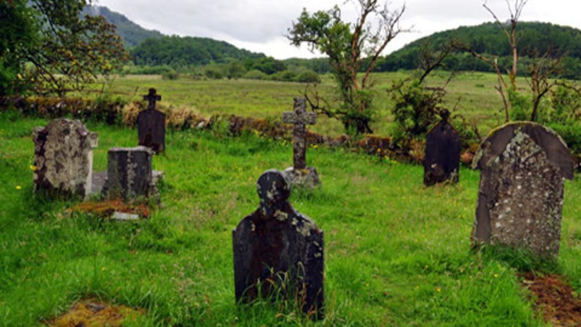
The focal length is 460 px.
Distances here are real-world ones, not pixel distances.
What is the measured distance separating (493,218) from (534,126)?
1.33 meters

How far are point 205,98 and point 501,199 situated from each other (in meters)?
31.9

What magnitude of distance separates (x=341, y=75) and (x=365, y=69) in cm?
231

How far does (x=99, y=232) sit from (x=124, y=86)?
1586 inches

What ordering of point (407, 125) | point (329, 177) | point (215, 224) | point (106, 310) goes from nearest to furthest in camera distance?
point (106, 310)
point (215, 224)
point (329, 177)
point (407, 125)

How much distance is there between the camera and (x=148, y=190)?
803 cm

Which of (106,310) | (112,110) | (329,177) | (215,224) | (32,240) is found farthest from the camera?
(112,110)

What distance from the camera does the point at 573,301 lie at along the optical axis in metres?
4.98

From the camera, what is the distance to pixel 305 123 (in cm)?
1030

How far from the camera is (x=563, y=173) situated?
19.4 feet

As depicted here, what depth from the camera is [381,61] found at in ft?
59.0

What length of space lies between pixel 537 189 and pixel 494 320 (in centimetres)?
228

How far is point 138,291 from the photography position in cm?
454

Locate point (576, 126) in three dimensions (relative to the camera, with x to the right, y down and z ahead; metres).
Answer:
(7.69, -0.99, 12.29)

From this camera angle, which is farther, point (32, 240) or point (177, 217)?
point (177, 217)

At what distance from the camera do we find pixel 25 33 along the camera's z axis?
1124 cm

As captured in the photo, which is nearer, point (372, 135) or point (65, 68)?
point (372, 135)

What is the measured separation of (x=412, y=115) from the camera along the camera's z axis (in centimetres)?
1339

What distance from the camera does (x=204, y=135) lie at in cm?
1461

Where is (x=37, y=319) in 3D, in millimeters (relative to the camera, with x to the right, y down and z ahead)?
(-2316, 1432, 4191)

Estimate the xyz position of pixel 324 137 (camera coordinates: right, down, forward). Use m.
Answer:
(1.05, -0.82, 14.23)

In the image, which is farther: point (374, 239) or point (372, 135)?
point (372, 135)

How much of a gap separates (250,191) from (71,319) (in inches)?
218
